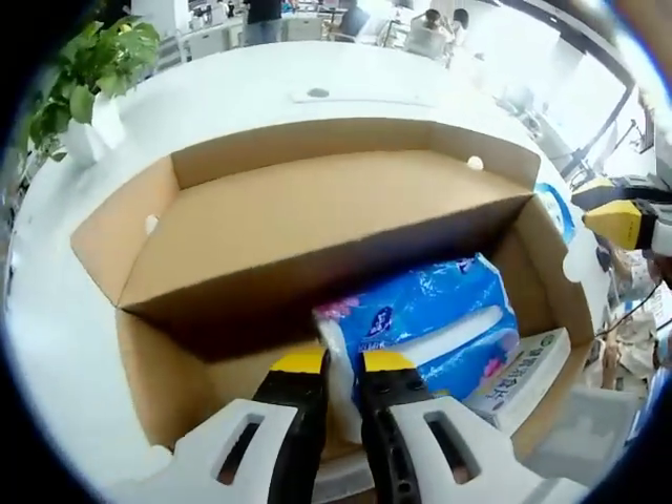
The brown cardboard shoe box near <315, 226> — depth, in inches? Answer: Around 3.8 inches.
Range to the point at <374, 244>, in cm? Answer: Around 9.8 centimeters.
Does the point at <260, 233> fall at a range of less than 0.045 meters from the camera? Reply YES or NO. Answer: NO.
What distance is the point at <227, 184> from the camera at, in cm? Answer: Around 16.0 centimeters.
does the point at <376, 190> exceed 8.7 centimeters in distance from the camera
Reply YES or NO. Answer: YES.
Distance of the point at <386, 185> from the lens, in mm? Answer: Around 137 millimeters.
